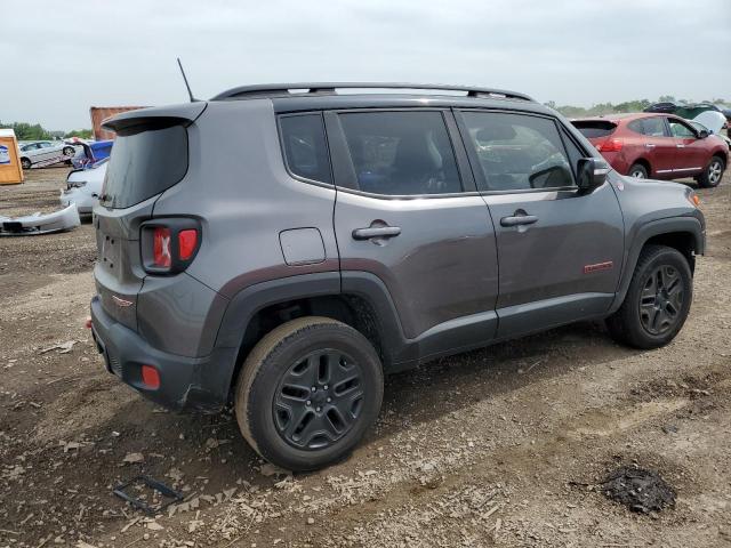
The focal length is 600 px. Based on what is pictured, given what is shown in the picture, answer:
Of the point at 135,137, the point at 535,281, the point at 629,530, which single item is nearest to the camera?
the point at 629,530

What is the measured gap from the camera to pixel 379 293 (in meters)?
2.95

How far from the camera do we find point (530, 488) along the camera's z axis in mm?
2771

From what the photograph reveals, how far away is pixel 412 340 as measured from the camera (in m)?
3.13

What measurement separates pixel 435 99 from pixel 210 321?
1.76m

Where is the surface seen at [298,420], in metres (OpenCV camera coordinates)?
(-0.32, 0.70, 2.86)

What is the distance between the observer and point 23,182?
22.3m

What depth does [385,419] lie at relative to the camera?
3449mm

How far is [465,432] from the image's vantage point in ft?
10.8

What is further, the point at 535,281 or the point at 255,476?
the point at 535,281

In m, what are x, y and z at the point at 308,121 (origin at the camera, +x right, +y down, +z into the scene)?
(-0.28, -0.75, 2.95)

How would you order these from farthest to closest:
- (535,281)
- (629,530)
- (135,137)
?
(535,281) > (135,137) > (629,530)

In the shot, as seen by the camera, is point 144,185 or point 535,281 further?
point 535,281

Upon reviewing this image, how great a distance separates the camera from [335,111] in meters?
3.02

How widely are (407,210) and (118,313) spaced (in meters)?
1.50

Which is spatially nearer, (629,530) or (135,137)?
(629,530)

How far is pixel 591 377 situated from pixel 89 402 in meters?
3.22

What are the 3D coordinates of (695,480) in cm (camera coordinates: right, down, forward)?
(152, 95, 276)

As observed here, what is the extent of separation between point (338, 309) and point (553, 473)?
1.31 m

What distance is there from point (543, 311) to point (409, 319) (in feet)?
3.31

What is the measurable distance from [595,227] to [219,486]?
105 inches

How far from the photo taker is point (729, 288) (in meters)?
5.73

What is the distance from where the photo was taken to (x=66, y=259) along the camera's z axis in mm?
8148
